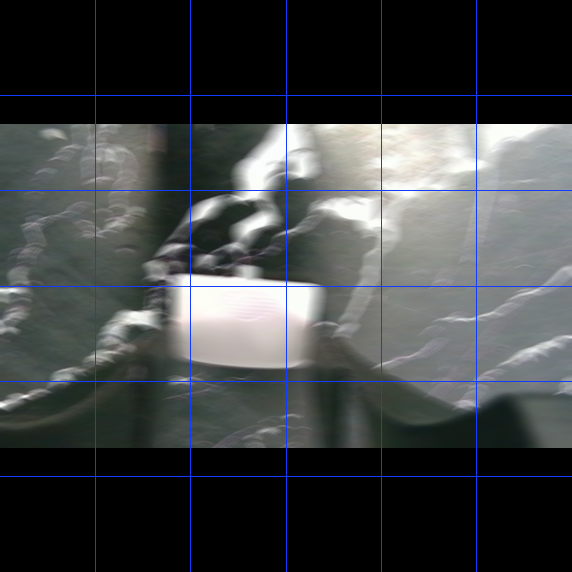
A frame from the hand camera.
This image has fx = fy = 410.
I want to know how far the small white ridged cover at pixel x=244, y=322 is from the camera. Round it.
6 in.

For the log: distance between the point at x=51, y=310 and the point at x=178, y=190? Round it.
3 in.

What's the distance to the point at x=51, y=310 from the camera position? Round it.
6 in.

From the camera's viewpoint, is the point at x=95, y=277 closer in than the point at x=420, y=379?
Yes.

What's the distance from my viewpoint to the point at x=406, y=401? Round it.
3 in.

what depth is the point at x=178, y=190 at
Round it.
5 in.

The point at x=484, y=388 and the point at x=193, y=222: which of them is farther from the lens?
The point at x=484, y=388.

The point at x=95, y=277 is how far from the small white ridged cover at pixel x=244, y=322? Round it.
2 in.

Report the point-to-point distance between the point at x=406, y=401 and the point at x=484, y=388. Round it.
4 in.

